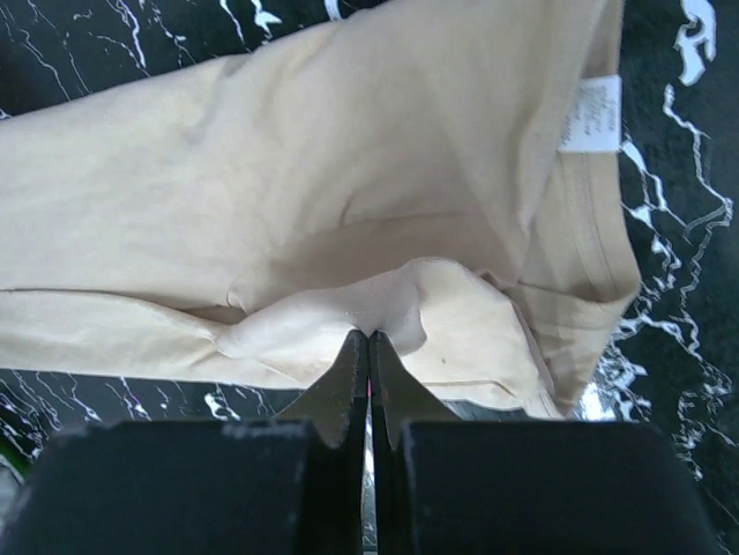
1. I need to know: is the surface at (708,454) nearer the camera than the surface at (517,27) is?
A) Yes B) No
B) No
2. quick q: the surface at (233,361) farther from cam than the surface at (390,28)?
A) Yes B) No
A) Yes
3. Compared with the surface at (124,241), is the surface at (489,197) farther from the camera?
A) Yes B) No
B) No
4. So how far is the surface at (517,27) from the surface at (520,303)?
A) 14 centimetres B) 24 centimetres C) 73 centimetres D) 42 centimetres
A) 14 centimetres
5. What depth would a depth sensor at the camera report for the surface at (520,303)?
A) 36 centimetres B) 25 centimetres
B) 25 centimetres
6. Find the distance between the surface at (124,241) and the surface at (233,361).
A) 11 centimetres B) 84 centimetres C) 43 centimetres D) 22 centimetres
A) 11 centimetres
